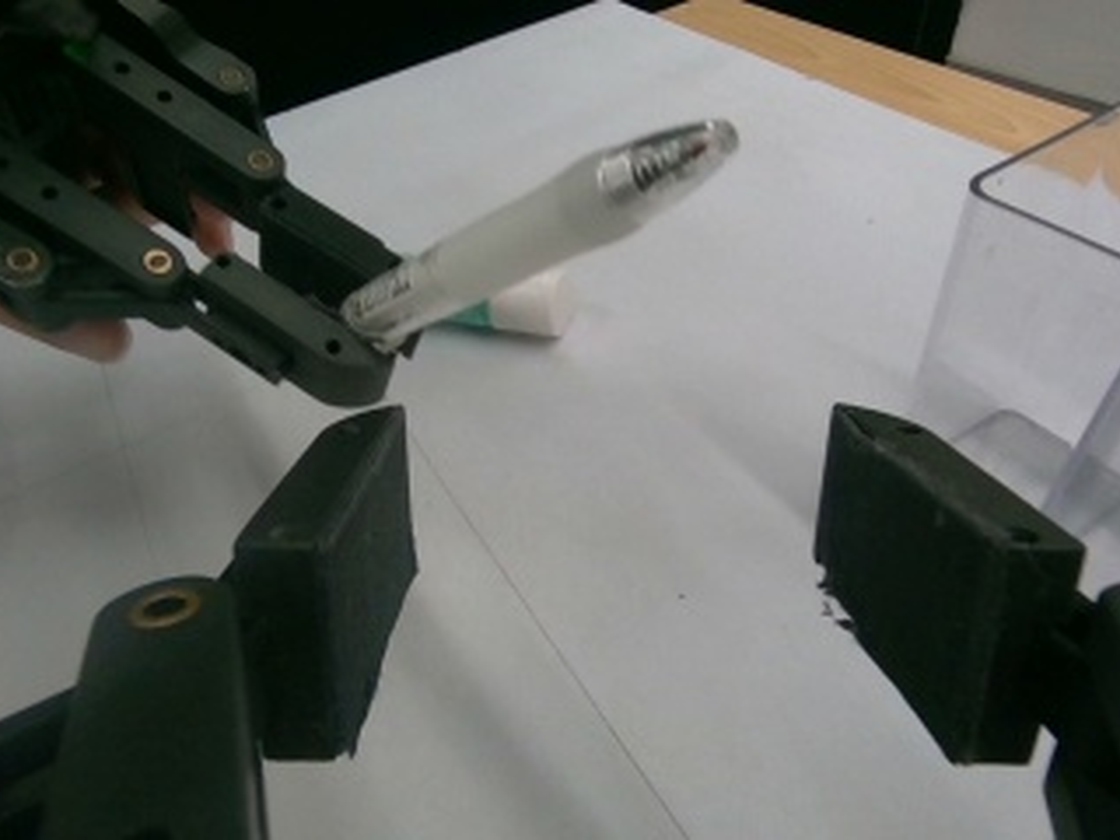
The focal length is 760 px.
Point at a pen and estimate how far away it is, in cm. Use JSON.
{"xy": [561, 218], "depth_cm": 10.0}
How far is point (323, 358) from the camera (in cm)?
14.6
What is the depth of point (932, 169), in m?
0.34
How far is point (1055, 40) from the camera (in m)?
1.45
